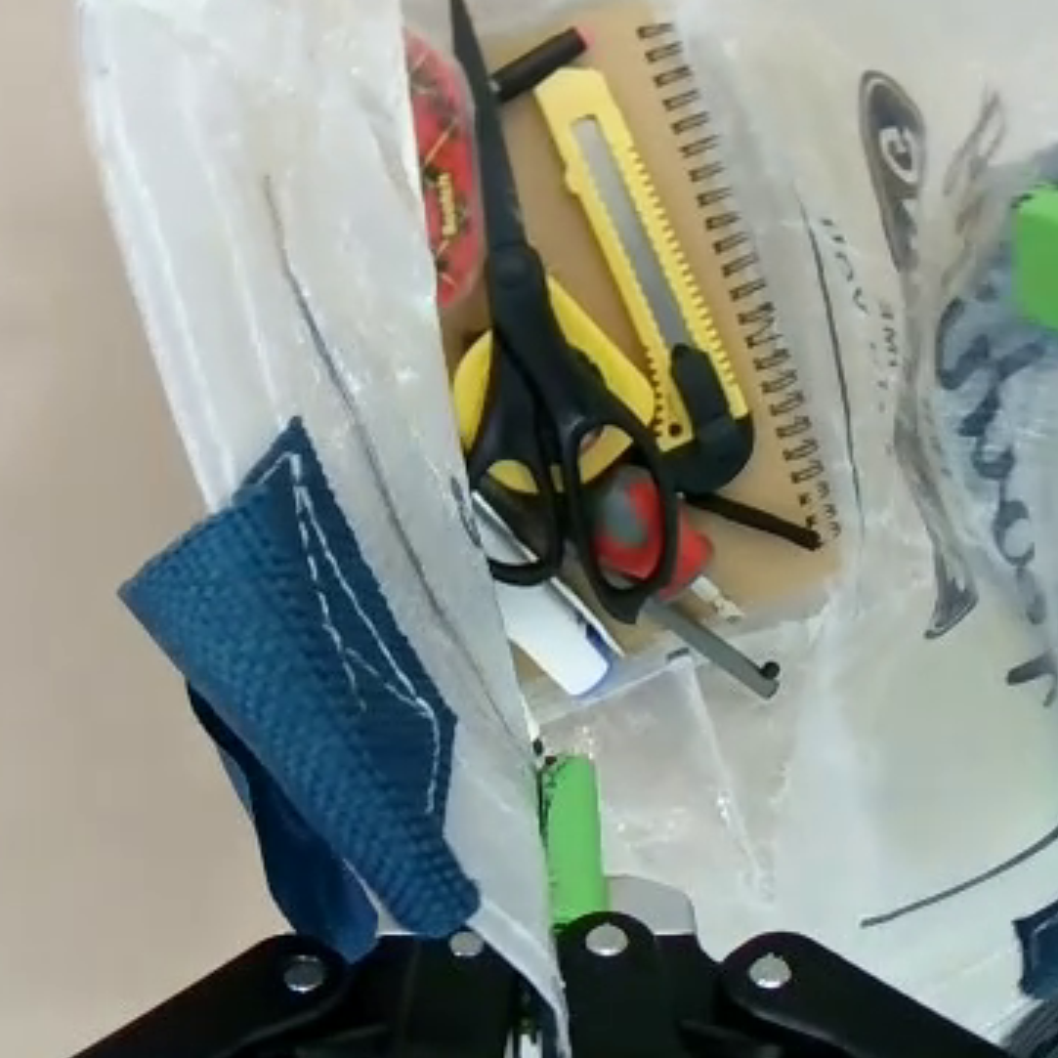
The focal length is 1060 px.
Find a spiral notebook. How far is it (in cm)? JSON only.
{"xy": [763, 572], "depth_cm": 38.0}
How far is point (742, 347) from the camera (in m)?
0.346
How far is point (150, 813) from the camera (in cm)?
36.8
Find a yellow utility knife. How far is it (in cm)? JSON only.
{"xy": [704, 426], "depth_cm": 34.8}
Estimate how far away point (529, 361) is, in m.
0.327
